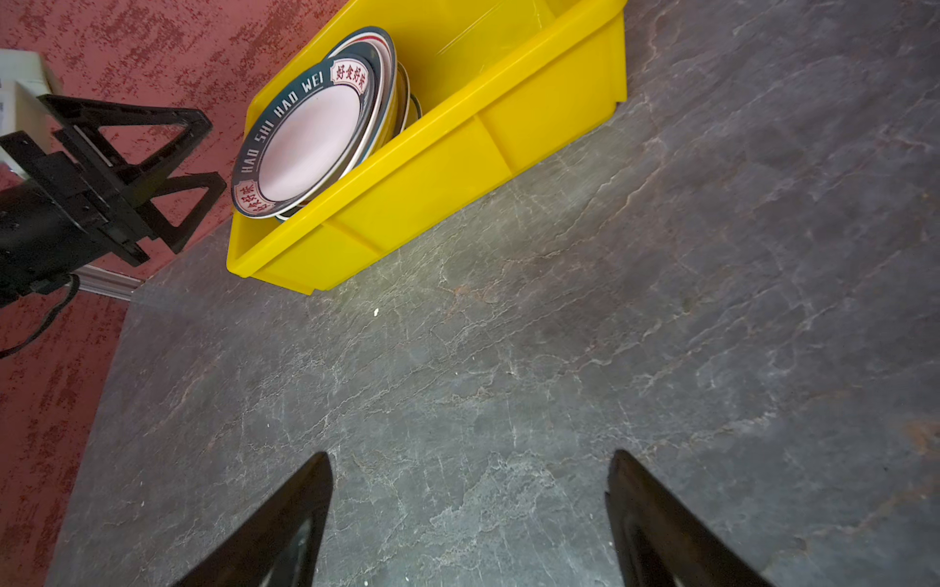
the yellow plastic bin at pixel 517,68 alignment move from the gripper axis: Right 3.0 centimetres, then up 10.9 centimetres.
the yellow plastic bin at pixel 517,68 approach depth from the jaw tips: 16.7 centimetres.
